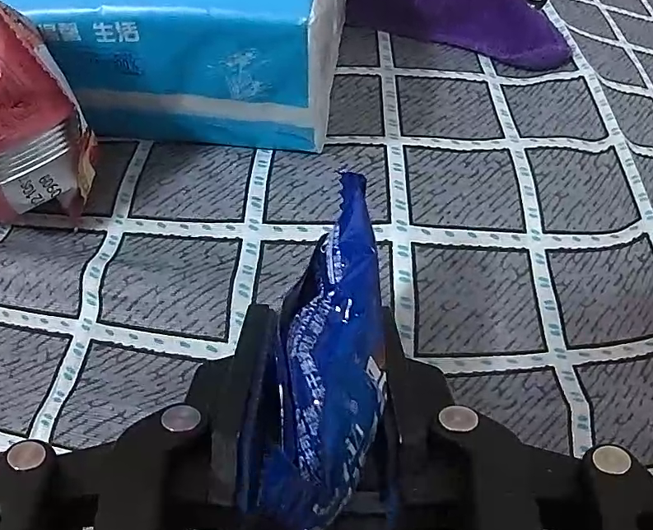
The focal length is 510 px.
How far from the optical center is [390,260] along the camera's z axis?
140 mm

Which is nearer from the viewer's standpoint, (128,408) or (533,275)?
(128,408)

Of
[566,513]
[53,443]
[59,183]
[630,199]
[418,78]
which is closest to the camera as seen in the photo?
[566,513]

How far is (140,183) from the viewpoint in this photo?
0.504ft

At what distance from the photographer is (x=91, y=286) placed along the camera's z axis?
132 millimetres

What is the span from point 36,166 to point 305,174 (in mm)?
81

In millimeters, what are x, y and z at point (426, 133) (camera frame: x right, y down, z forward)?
(34, -45, 168)

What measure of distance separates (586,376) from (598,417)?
0.040 ft

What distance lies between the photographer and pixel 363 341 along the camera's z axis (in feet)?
0.274

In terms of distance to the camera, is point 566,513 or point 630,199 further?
point 630,199

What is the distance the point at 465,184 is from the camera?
0.155 metres

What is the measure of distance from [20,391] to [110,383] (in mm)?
26

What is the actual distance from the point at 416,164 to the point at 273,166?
46 mm

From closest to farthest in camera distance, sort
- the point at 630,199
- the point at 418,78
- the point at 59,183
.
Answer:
the point at 59,183
the point at 630,199
the point at 418,78

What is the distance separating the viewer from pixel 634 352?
0.120 m

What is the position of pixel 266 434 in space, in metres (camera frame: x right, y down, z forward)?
(-0.010, 0.030, 0.085)

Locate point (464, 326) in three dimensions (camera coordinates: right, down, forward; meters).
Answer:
(0.036, 0.017, 0.130)

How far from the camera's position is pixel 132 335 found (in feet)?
0.409

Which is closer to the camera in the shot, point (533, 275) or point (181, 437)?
point (181, 437)

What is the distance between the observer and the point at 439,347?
0.415 ft

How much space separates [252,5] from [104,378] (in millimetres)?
102

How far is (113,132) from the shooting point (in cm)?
16.3
